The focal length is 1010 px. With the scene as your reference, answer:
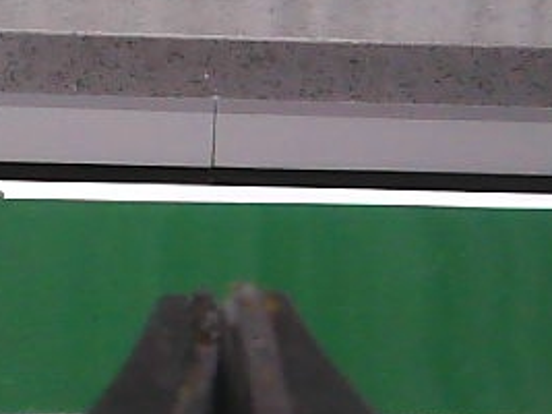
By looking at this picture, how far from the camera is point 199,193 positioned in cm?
61.5

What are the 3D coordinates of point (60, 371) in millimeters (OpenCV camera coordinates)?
(-70, 53, 332)

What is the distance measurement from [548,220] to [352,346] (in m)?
0.14

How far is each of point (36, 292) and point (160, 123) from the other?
25.6cm

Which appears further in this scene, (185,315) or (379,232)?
(379,232)

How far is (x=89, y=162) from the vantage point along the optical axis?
0.63m

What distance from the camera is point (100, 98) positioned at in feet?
1.94

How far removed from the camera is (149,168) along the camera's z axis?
0.63 m

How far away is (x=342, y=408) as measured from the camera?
9.3 centimetres

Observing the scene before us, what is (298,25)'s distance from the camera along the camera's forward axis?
60.4 centimetres

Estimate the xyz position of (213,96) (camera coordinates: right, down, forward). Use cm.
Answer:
(-3.7, -6.5, 59.3)

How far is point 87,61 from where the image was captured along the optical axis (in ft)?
1.90

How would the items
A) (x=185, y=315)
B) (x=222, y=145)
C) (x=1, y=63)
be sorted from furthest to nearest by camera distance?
1. (x=222, y=145)
2. (x=1, y=63)
3. (x=185, y=315)

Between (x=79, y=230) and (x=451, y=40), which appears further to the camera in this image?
(x=451, y=40)

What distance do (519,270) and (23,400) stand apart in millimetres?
201

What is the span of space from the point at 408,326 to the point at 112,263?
11.7 cm

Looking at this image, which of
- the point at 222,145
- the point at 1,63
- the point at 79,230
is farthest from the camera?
the point at 222,145

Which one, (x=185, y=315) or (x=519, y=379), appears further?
(x=519, y=379)

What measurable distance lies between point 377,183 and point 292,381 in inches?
21.54

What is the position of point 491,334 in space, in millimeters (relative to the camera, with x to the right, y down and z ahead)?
(75, 44, 366)

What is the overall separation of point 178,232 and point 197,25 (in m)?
0.21

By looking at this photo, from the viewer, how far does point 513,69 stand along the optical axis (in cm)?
59.7

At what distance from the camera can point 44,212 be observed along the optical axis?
0.43m
